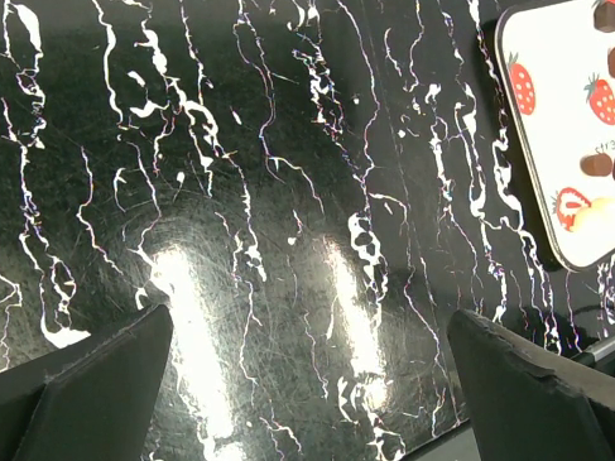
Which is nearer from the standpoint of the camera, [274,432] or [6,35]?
[6,35]

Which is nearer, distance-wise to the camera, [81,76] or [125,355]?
[125,355]

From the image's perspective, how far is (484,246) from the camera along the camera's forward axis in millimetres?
448

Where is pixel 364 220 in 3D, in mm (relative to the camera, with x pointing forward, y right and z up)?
(392, 45, 8)

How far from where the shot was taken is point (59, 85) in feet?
0.995

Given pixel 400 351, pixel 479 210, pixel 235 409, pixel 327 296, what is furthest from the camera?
pixel 479 210

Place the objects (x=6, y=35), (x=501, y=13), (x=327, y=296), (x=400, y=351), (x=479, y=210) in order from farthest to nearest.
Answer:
1. (x=501, y=13)
2. (x=479, y=210)
3. (x=400, y=351)
4. (x=327, y=296)
5. (x=6, y=35)

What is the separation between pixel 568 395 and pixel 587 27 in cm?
57.6

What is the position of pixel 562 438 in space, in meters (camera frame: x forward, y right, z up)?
(0.081, 0.044, -0.036)

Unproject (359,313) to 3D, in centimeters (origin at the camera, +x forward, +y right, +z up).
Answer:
(38.4, 4.1, -6.6)

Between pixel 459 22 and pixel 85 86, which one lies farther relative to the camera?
pixel 459 22

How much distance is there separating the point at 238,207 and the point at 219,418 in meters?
0.145

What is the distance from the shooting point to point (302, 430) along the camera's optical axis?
35.5 cm

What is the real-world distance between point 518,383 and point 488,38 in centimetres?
44.6

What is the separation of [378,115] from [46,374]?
1.166ft

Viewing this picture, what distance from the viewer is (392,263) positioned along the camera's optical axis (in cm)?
40.1

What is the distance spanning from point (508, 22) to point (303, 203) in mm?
276

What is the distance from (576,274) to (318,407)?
31.9cm

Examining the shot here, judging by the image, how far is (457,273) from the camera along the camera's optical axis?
1.417 feet

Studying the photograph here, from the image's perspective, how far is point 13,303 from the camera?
28.3cm

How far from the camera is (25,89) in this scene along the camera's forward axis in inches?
11.61

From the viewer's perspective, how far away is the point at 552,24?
1.642 ft

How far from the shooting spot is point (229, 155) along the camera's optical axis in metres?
0.347
